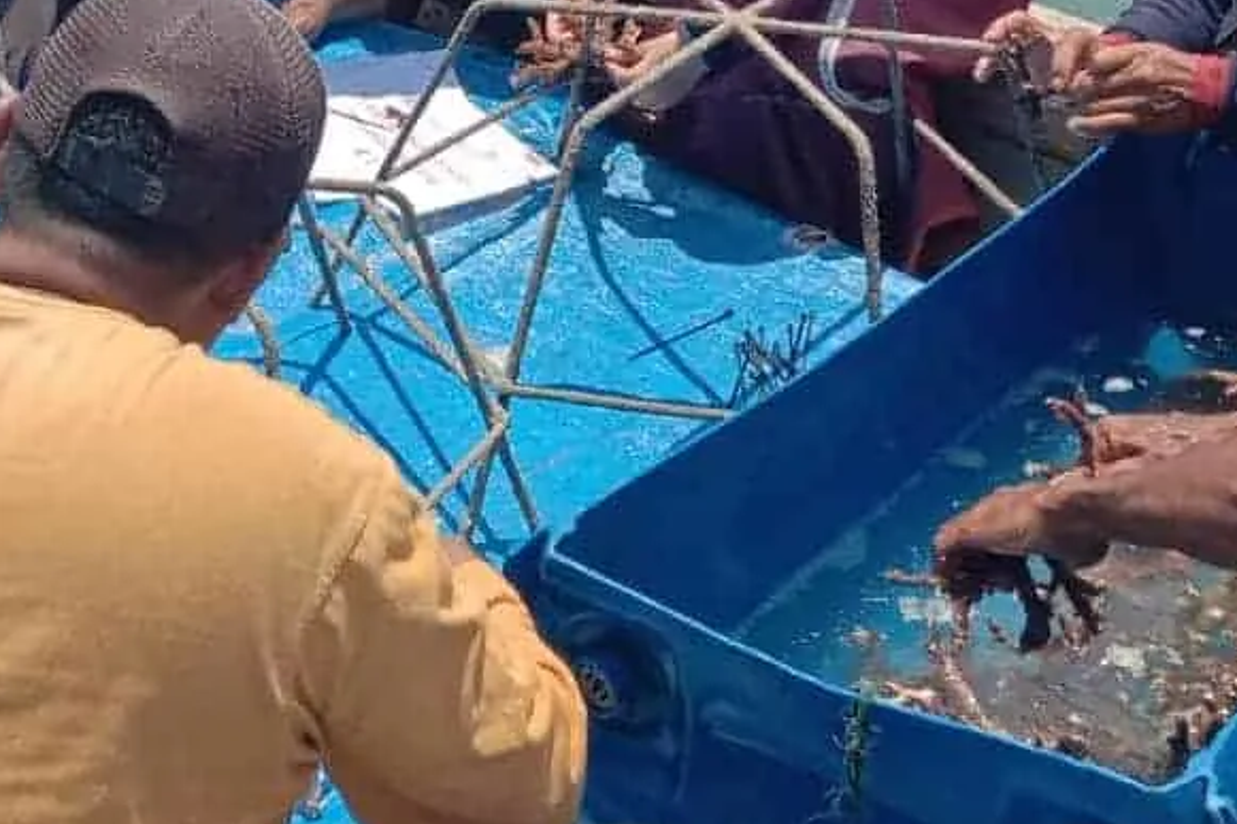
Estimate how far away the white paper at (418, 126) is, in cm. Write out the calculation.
Edge pixels: (312, 170), (554, 170)
Actual size ≈ 38.6 cm
Size in the image = 554 - 312 = 242 px
Focal length ≈ 2740 px
Distance = focal length · actual size / size in the image = 2740 · 38.6 / 242 = 437.0 cm
